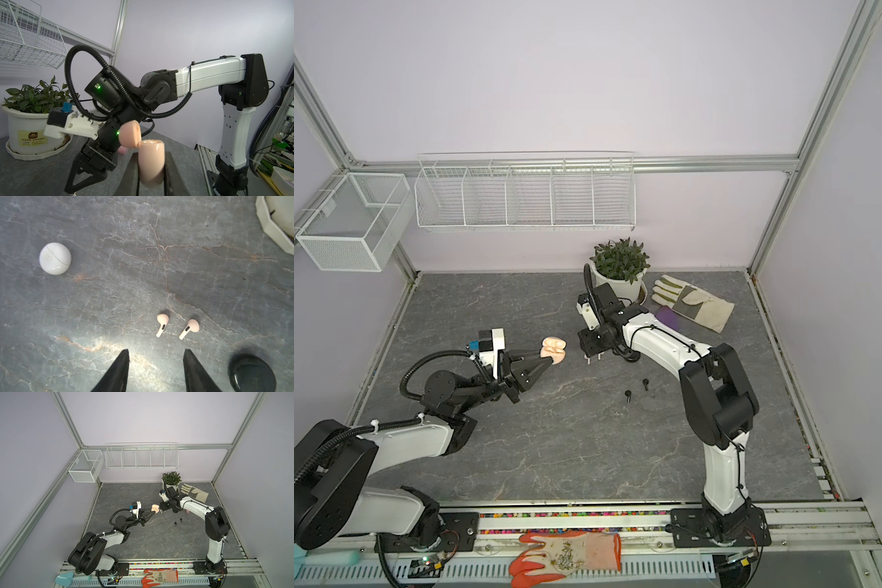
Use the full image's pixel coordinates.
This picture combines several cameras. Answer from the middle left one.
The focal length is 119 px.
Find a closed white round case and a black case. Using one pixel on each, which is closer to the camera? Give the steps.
Closed white round case: pixel (55, 258), depth ≈ 19.0 cm
Black case: pixel (251, 375), depth ≈ 14.1 cm
Comparison: 14.1 < 19.0
Closer: black case
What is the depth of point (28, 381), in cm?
20.9
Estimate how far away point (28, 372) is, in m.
0.210
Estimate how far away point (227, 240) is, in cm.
17.0
